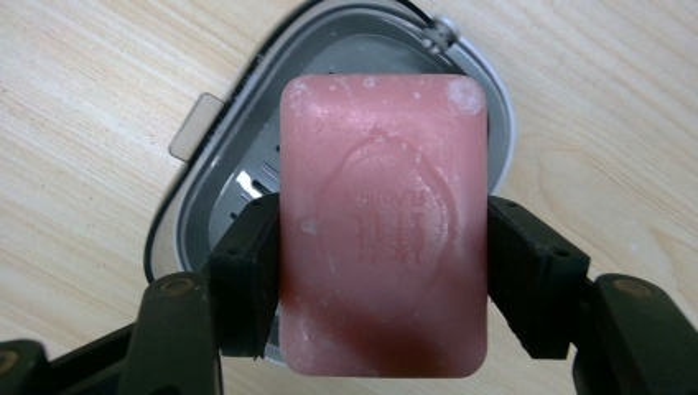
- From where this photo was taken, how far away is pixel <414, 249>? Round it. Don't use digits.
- Eight centimetres.
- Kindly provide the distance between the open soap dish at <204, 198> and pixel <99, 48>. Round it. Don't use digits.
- Nine centimetres.
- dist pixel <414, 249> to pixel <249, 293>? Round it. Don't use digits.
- Four centimetres.
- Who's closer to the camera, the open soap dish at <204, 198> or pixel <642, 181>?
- The open soap dish at <204, 198>.
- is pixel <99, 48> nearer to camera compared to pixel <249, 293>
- No.
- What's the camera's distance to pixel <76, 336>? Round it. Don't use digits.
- Nineteen centimetres.
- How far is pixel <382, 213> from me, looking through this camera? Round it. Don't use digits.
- Eight centimetres.
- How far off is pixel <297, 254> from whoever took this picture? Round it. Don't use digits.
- Eight centimetres.
